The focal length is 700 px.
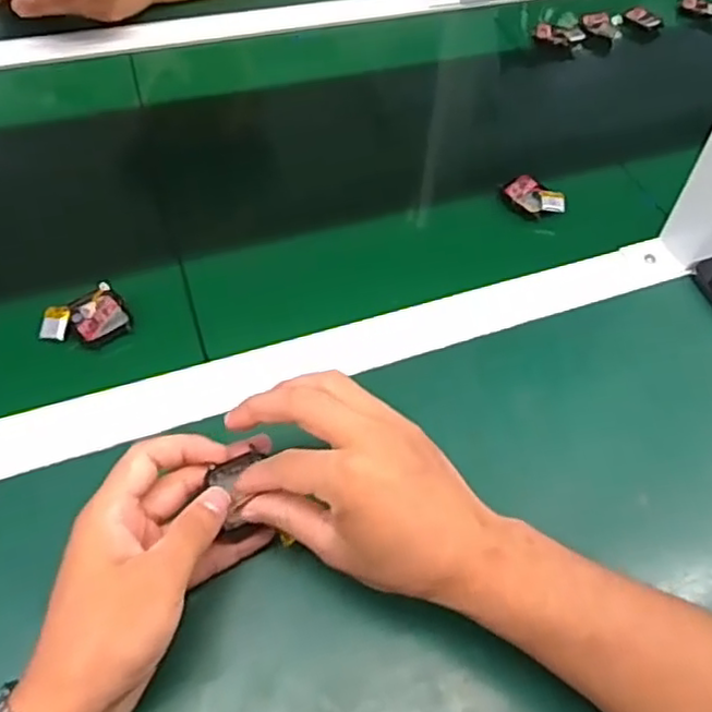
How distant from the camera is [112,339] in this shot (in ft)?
1.623

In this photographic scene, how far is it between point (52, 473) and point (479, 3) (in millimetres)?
646

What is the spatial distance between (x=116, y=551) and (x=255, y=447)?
86mm

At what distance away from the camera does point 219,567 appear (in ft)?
1.325

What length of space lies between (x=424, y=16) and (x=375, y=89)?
12.0 centimetres

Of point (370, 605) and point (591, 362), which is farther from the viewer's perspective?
point (591, 362)

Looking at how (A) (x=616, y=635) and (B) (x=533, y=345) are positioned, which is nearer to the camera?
(A) (x=616, y=635)

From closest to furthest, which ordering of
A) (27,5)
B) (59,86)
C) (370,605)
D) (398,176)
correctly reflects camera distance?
1. (370,605)
2. (27,5)
3. (59,86)
4. (398,176)

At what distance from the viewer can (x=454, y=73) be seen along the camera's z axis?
849mm

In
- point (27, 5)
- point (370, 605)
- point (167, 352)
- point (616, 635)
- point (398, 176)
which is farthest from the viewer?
point (398, 176)

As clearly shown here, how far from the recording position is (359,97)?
86.9 centimetres

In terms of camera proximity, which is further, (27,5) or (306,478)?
(27,5)

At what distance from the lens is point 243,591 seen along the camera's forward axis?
1.349ft

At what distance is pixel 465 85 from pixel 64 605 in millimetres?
738

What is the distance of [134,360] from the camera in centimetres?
49.3

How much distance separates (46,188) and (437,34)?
59.2 centimetres

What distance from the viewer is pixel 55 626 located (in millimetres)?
340

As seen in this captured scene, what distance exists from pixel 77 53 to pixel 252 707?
613 millimetres

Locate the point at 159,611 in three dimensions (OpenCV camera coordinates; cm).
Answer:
(-8.6, 11.2, 34.1)

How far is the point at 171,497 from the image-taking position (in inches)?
15.29

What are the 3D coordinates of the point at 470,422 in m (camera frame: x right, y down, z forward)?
(0.081, 0.043, 0.486)

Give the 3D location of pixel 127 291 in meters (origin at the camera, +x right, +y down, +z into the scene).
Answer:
(-0.163, -0.050, 0.518)

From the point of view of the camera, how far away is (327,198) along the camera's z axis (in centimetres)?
88.9
